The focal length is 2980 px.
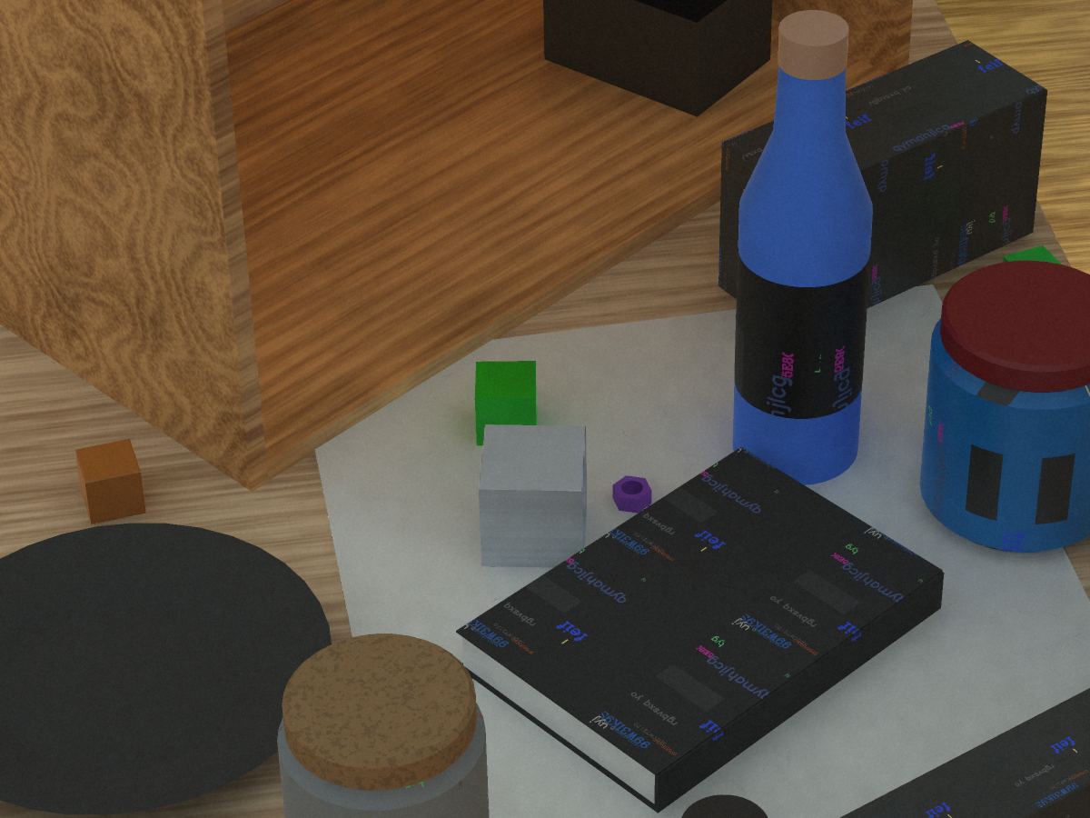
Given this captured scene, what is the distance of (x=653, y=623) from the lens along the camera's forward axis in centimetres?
129.4

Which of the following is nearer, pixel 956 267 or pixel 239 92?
pixel 956 267

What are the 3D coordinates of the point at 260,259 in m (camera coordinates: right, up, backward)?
(-0.147, 0.077, -1.537)

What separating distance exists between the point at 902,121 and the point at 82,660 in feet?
1.606

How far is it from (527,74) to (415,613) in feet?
1.450

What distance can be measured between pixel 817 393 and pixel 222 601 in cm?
28.7

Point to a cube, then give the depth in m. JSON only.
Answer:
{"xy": [532, 494], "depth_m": 1.331}

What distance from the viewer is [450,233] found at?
1.552m

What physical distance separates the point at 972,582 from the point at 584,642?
0.614ft

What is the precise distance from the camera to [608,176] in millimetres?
1591

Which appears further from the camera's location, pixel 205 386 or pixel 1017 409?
pixel 205 386

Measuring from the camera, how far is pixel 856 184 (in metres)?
1.318

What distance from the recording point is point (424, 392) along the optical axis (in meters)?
1.461

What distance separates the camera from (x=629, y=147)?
1.613 metres

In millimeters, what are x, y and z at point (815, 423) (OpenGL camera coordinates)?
(125, -7, -1378)

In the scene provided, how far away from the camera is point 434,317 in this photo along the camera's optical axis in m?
1.494

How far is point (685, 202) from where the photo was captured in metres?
1.571

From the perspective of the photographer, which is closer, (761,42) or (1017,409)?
(1017,409)
